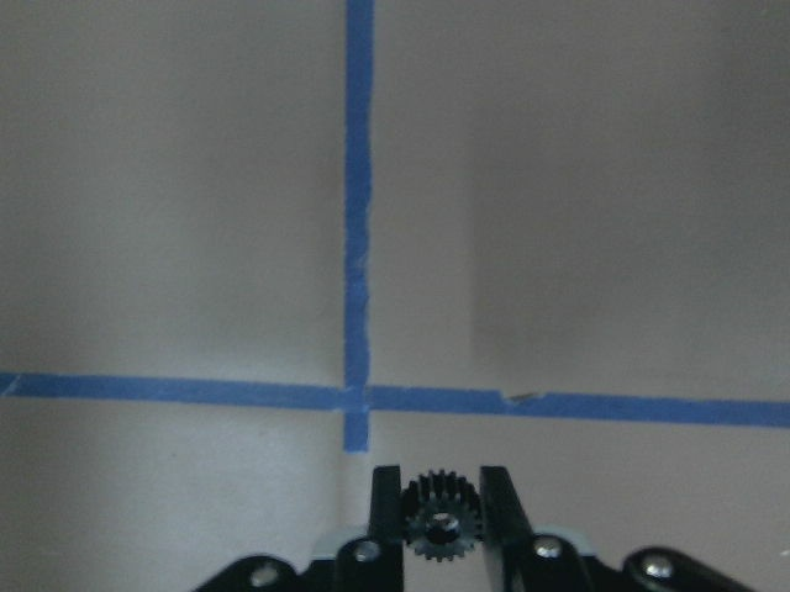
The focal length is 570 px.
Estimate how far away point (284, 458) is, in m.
0.227
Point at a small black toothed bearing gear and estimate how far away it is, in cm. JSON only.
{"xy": [440, 502], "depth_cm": 13.7}
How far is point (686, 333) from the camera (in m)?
0.209
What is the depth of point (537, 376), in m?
0.215
